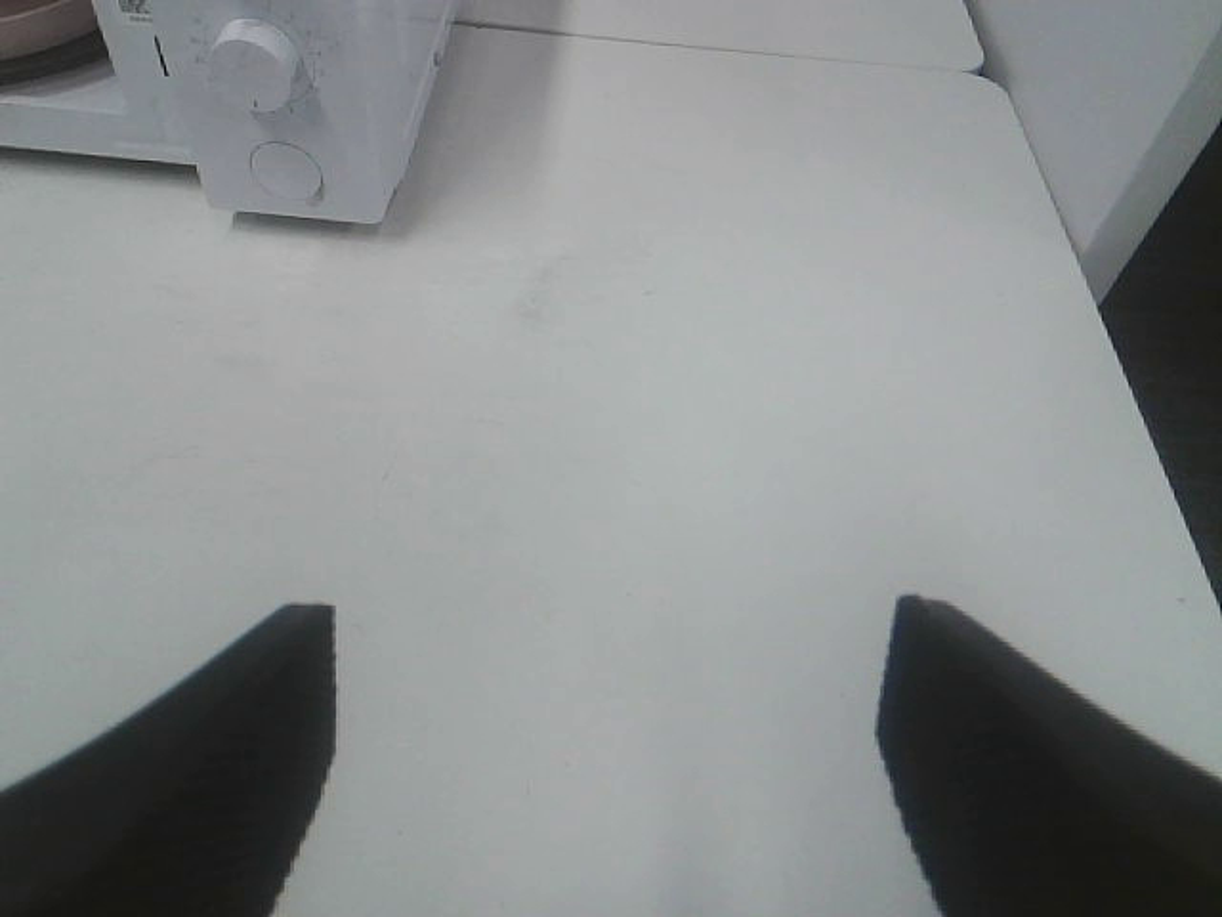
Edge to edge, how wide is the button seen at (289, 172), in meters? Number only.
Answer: 0.035
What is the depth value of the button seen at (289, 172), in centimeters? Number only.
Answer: 49.0
